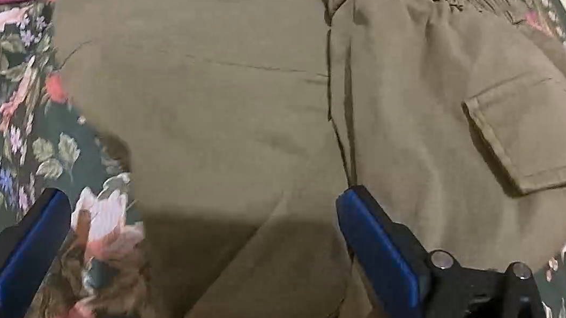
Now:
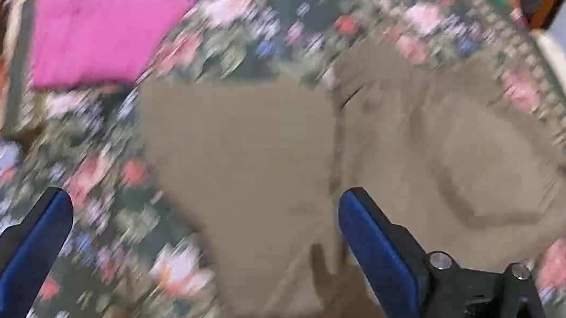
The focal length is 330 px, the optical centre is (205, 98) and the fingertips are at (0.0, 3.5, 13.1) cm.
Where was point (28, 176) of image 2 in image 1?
out of view
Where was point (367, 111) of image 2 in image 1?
[366, 21]
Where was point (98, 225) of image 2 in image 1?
[21, 155]
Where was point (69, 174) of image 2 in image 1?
[4, 100]
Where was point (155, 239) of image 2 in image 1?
[76, 176]
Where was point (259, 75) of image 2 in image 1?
out of view
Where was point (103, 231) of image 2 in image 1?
[24, 162]
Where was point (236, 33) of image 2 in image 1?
out of view
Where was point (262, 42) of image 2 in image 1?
out of view
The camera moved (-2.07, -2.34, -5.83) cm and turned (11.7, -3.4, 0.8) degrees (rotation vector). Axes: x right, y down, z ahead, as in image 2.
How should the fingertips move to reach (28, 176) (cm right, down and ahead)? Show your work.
In image 1: out of view, so can't triangulate
Depth by eye ~ 29.2 cm
Right of the camera ~ -17.8 cm
Down from the camera ~ 7.8 cm
Offset = (right, down, depth) - fingertips = (-17.8, 7.8, 29.2) - (0.0, 3.5, 13.1) = (-17.8, 4.3, 16.1) cm
Between the fingers? no
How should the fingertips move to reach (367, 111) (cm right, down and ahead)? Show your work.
In image 1: (366, 21)
Lens distortion: too large to triangulate
Depth by eye ~ 20.5 cm
Right of the camera ~ 11.1 cm
Down from the camera ~ 0.9 cm
Offset = (right, down, depth) - fingertips = (11.1, 0.9, 20.5) - (0.0, 3.5, 13.1) = (11.1, -2.6, 7.4) cm
Between the fingers? no
